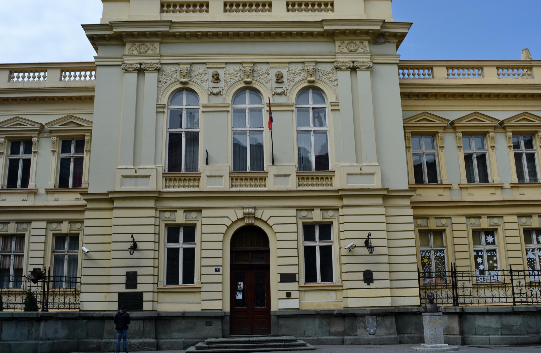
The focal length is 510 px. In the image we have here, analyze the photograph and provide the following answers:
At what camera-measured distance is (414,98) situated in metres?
25.0

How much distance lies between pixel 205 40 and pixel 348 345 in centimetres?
1355

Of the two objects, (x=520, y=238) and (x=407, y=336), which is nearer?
(x=407, y=336)

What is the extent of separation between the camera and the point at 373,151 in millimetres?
20770

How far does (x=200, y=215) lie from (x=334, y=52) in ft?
29.4

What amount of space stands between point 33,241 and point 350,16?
17.4 meters

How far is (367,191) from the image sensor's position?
66.0 feet

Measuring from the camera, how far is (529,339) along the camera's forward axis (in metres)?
18.0

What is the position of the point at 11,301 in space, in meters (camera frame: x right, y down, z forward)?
(-11.47, 5.53, 22.29)

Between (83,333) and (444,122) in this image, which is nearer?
(83,333)

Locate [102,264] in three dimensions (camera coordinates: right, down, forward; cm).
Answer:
(-652, 343, 1960)

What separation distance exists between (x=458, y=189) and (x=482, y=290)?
4694mm

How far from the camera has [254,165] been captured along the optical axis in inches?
821

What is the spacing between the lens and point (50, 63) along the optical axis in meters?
24.6

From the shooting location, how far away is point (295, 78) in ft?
70.7

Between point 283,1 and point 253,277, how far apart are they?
11.9 m

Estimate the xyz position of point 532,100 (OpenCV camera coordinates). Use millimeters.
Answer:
(12856, -3715, 25429)

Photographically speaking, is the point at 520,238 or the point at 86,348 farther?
the point at 520,238

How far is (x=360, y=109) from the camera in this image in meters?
21.2

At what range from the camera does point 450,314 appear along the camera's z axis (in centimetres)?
1867

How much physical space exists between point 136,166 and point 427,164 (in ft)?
44.7
